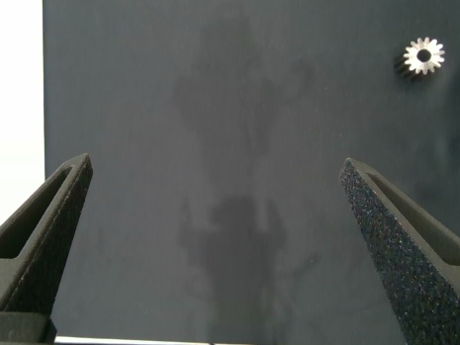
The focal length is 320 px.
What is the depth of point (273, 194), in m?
0.407
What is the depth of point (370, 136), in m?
0.393
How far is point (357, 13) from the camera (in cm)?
40.0
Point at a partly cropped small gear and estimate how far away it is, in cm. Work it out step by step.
Pixel: (421, 60)
Endpoints: (406, 51), (438, 66)
Size in the image = √((438 - 406)² + (66 - 51)²) = 35 px
True size ≈ 3.9 cm
Distance = focal length × true size / size in the image = 320 × 3.9 / 35 = 35.7 cm
